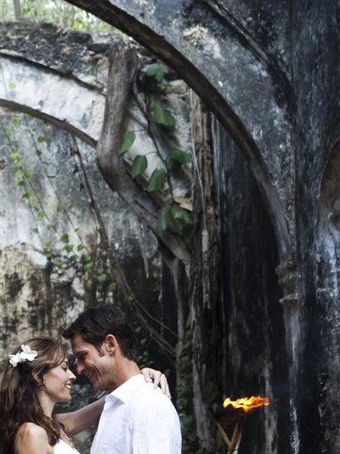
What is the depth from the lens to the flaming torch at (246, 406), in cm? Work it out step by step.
Opposite edges: (222, 406), (269, 403)
Physical size across the view ≈ 22.7 cm
Apparent size = √((269 - 222)² + (406 - 403)²) = 47 px
Focal length ≈ 1280 px
Depth = focal length · physical size / apparent size = 1280 · 22.7 / 47 = 618.2 cm
